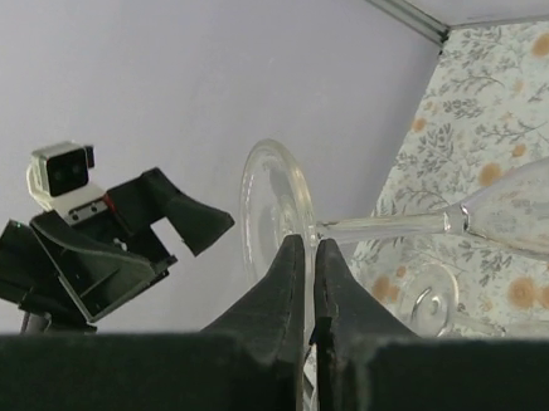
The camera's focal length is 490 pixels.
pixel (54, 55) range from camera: 0.767 m
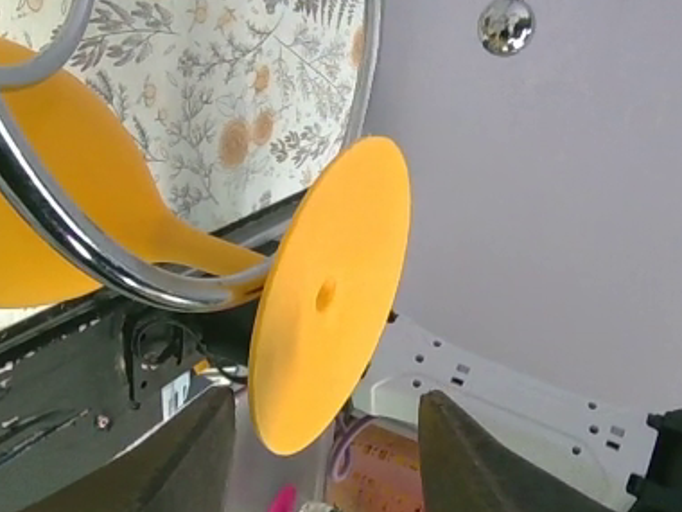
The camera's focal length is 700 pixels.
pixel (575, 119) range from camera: 0.701 m
